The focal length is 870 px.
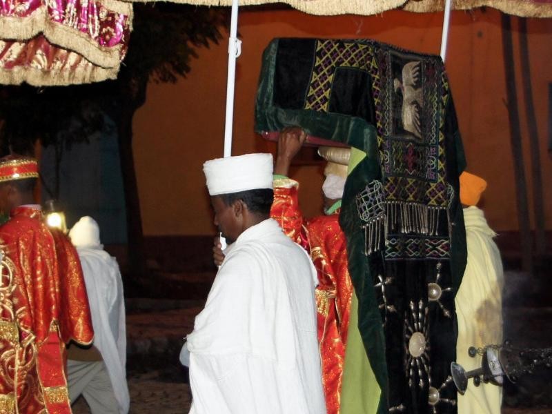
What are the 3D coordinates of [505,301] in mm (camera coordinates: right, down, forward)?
(3730, 1543, 14211)

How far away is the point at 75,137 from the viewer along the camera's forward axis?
1875 cm

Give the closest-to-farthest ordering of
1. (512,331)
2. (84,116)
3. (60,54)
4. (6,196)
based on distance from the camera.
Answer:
(60,54) < (6,196) < (512,331) < (84,116)

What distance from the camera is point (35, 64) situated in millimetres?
4746

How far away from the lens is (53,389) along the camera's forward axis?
5.75m

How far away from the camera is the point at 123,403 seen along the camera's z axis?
27.9 feet

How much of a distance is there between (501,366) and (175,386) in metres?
7.45

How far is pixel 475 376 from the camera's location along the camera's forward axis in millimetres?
4152

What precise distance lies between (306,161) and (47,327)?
12.2m

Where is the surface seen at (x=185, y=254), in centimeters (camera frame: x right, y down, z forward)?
(-206, 108, 1989)

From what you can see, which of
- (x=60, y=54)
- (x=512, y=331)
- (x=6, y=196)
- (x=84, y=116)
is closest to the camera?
(x=60, y=54)

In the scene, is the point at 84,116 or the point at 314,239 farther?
the point at 84,116

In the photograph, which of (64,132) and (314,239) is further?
(64,132)

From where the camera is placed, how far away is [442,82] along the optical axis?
4.54 metres

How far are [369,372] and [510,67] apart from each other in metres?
11.3

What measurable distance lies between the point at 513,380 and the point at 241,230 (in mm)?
1503

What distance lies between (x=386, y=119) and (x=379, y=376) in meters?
1.24

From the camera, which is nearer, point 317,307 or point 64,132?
point 317,307

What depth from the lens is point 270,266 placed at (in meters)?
3.47

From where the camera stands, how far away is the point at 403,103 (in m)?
4.34

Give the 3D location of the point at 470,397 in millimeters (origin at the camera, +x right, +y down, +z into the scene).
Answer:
(1099, 1079, 4945)

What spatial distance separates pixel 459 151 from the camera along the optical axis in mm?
4648

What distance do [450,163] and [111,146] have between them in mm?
17772
